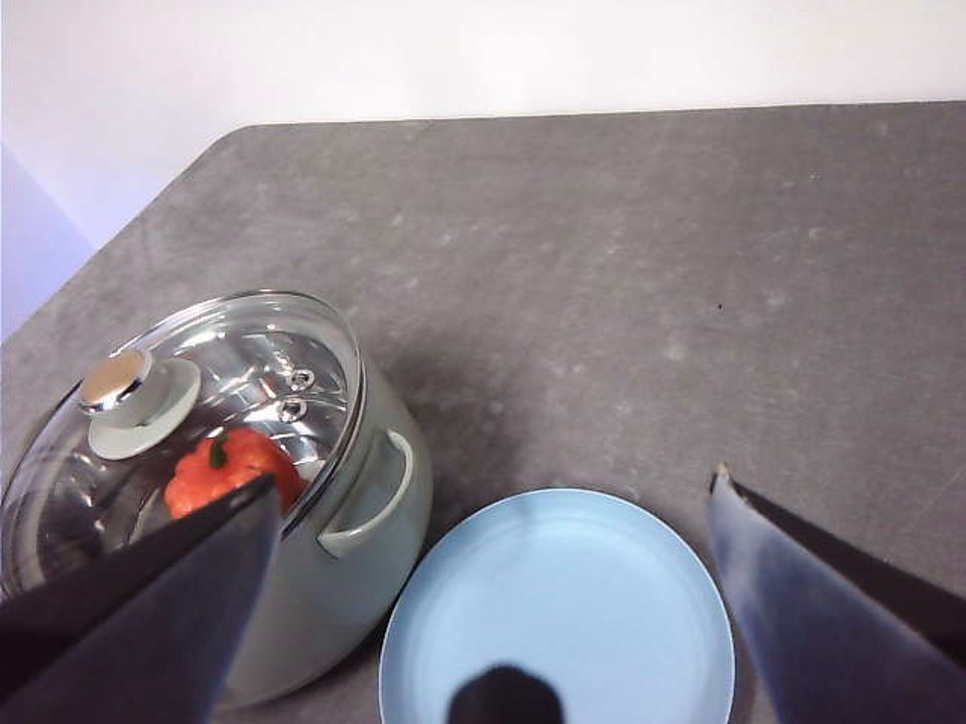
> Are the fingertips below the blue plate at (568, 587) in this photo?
no
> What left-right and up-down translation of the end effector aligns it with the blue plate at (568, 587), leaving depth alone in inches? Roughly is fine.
right 2, then down 8
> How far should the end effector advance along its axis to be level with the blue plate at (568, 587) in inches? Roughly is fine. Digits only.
9
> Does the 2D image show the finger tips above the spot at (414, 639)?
yes
